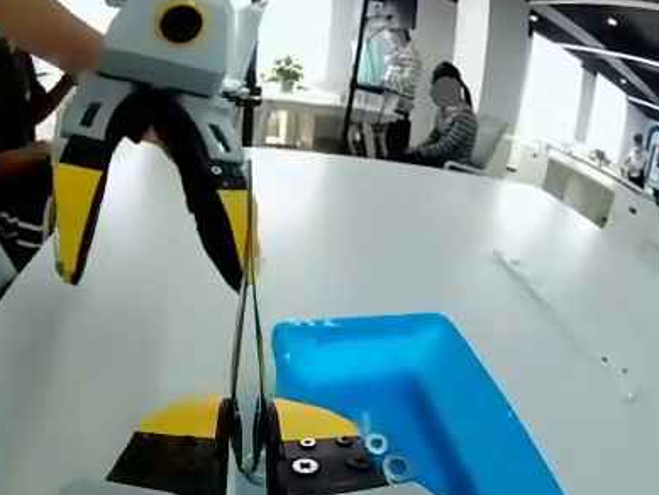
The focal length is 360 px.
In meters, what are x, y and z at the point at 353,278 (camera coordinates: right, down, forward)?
(0.024, 0.031, 0.357)

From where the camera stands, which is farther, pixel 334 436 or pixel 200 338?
pixel 200 338

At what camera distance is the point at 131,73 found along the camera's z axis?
15.9 cm

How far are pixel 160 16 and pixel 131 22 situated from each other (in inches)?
0.64

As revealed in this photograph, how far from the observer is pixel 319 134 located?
288.4 centimetres

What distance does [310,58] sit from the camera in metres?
3.829

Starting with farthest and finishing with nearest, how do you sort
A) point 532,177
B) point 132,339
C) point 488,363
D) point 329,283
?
point 532,177 > point 329,283 > point 488,363 > point 132,339

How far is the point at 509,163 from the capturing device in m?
3.849

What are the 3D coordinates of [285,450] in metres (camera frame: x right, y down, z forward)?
(-0.009, 0.050, 0.079)

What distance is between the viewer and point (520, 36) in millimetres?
3349

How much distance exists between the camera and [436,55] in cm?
403.4

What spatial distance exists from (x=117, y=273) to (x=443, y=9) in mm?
5070

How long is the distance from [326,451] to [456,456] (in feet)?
0.504

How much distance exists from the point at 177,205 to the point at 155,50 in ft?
1.013

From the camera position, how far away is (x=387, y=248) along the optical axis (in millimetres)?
430

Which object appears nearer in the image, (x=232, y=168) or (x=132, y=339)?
(x=232, y=168)

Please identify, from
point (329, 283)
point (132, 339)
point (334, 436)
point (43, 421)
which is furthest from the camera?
point (329, 283)

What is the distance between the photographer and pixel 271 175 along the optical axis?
0.611m

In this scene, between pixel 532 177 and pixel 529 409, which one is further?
pixel 532 177

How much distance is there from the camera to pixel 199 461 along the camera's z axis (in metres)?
0.067

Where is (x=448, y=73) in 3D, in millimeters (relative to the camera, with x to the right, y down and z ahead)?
(775, -1032, 1934)

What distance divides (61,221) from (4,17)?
25.2cm

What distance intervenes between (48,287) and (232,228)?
222 millimetres
